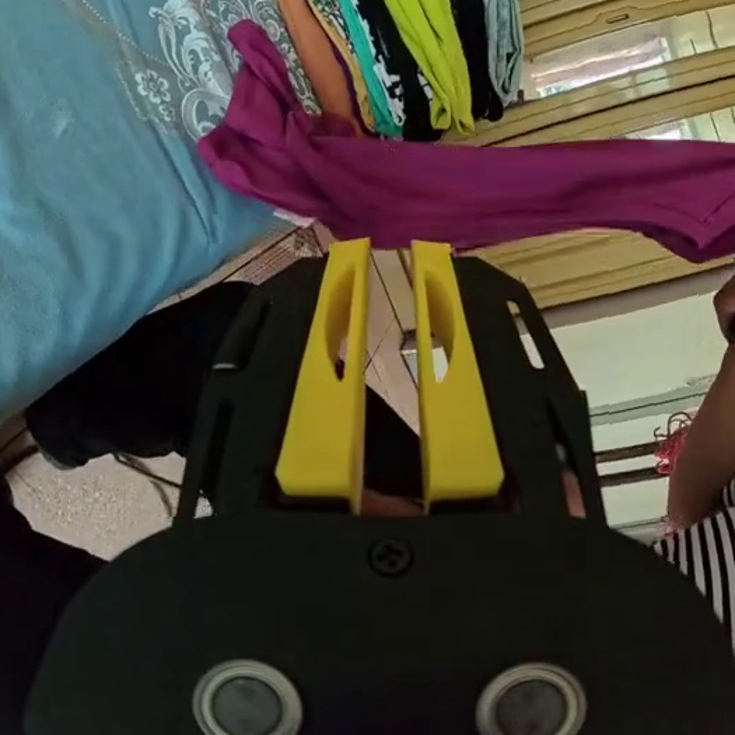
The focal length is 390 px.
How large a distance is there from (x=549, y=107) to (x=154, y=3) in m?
1.87

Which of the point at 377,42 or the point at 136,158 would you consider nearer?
the point at 136,158

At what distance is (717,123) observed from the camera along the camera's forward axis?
123.4 centimetres

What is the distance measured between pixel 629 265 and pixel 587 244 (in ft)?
0.91

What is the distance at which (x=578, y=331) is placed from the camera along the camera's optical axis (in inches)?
78.54

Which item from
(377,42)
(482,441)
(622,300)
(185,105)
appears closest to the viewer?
(482,441)

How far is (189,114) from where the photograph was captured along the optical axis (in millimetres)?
410

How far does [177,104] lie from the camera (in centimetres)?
39.2

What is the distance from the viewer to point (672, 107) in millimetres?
1273

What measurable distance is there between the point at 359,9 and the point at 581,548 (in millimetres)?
866

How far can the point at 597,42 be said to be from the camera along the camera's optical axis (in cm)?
123.4

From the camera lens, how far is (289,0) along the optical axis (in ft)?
1.81

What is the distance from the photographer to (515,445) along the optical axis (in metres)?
0.07

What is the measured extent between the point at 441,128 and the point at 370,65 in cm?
19.5

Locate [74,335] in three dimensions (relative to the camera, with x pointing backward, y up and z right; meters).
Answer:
(-0.318, 0.014, -0.277)

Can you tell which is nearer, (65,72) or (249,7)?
(65,72)

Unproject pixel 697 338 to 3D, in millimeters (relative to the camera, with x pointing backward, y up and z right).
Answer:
(-1763, 45, 1854)

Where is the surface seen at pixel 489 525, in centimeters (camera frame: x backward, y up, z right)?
(-5.9, -2.5, 1.8)

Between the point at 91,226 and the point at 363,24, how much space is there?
0.64 meters

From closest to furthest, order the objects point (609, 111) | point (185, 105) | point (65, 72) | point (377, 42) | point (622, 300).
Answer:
point (65, 72), point (185, 105), point (377, 42), point (609, 111), point (622, 300)

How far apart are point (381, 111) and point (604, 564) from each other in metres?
0.80

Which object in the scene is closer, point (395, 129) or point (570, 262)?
point (395, 129)

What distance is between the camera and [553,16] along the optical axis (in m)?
1.21
